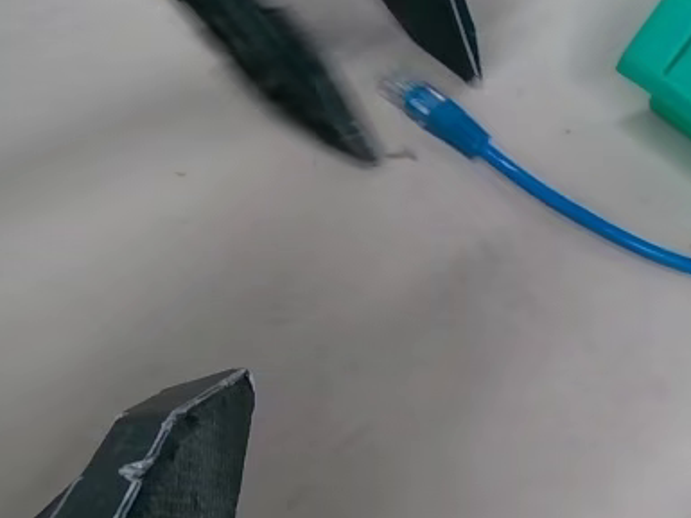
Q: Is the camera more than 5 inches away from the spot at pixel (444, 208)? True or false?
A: true
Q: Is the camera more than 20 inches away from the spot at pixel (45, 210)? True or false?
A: false
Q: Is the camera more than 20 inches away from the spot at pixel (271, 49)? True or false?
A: false
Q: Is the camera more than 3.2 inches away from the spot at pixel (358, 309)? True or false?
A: true
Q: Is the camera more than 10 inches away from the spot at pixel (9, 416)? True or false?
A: false
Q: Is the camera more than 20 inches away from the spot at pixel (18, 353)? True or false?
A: false
